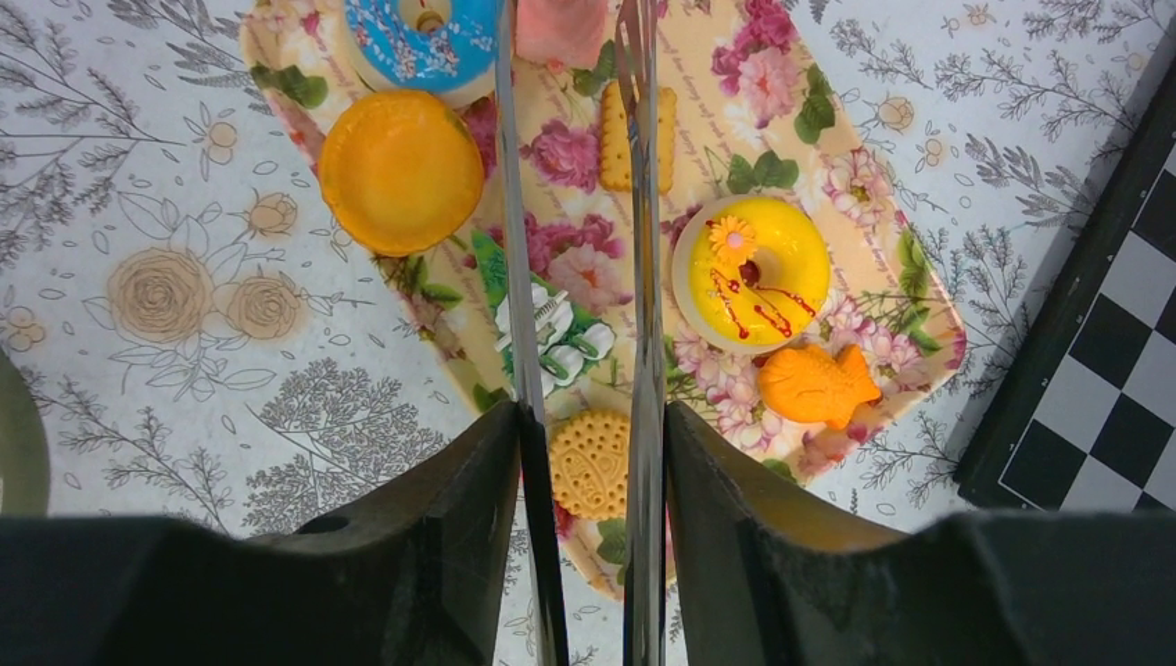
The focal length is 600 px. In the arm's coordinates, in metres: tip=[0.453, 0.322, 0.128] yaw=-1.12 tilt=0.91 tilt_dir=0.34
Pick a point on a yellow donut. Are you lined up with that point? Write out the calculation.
Yellow donut: at (750, 271)
Spot straight below the gripper: (561, 393)
Offset right in the image ≈ 0.078 m
Offset up in the image ≈ 0.049 m
Image right, in the arm's axes = (cos(yaw), sin(yaw)) = (cos(-1.12), sin(-1.12)) = (0.436, -0.900)
Image up, in the arm's axes = (-sin(yaw), cos(yaw)) = (0.900, 0.436)
Move = offset right * image right + offset up * image up = 0.078 * (0.436, -0.900) + 0.049 * (0.900, 0.436) = (0.078, -0.049) m
New position = tip + move = (0.453, 0.322) + (0.078, -0.049) = (0.531, 0.273) m
Distance to move = sqrt(0.078^2 + (-0.049)^2) = 0.092 m
Lined up (within 0.02 m)? 0.092 >= 0.02, so no
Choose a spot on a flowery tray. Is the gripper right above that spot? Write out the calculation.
Flowery tray: at (834, 194)
Spot straight below the gripper: (561, 393)
Offset right in the image ≈ 0.134 m
Offset up in the image ≈ 0.091 m
Image right, in the arm's axes = (cos(yaw), sin(yaw)) = (cos(-1.12), sin(-1.12)) = (0.436, -0.900)
Image up, in the arm's axes = (-sin(yaw), cos(yaw)) = (0.900, 0.436)
Move = offset right * image right + offset up * image up = 0.134 * (0.436, -0.900) + 0.091 * (0.900, 0.436) = (0.140, -0.081) m
New position = tip + move = (0.453, 0.322) + (0.140, -0.081) = (0.593, 0.241) m
Distance to move = sqrt(0.140^2 + (-0.081)^2) = 0.162 m
Lined up (within 0.02 m)? 0.162 >= 0.02, so no
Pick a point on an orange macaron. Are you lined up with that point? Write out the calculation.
Orange macaron: at (400, 169)
Spot straight below the gripper: (561, 393)
Offset right in the image ≈ -0.062 m
Offset up in the image ≈ 0.087 m
Image right, in the arm's axes = (cos(yaw), sin(yaw)) = (cos(-1.12), sin(-1.12)) = (0.436, -0.900)
Image up, in the arm's axes = (-sin(yaw), cos(yaw)) = (0.900, 0.436)
Move = offset right * image right + offset up * image up = -0.062 * (0.436, -0.900) + 0.087 * (0.900, 0.436) = (0.051, 0.094) m
New position = tip + move = (0.453, 0.322) + (0.051, 0.094) = (0.504, 0.416) m
Distance to move = sqrt(0.051^2 + 0.094^2) = 0.107 m
Lined up (within 0.02 m)? 0.107 >= 0.02, so no
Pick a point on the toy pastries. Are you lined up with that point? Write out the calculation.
Toy pastries: at (416, 28)
Spot straight below the gripper: (561, 393)
Offset right in the image ≈ -0.056 m
Offset up in the image ≈ 0.142 m
Image right, in the arm's axes = (cos(yaw), sin(yaw)) = (cos(-1.12), sin(-1.12)) = (0.436, -0.900)
Image up, in the arm's axes = (-sin(yaw), cos(yaw)) = (0.900, 0.436)
Move = offset right * image right + offset up * image up = -0.056 * (0.436, -0.900) + 0.142 * (0.900, 0.436) = (0.103, 0.112) m
New position = tip + move = (0.453, 0.322) + (0.103, 0.112) = (0.556, 0.434) m
Distance to move = sqrt(0.103^2 + 0.112^2) = 0.152 m
Lined up (within 0.02 m)? 0.152 >= 0.02, so no
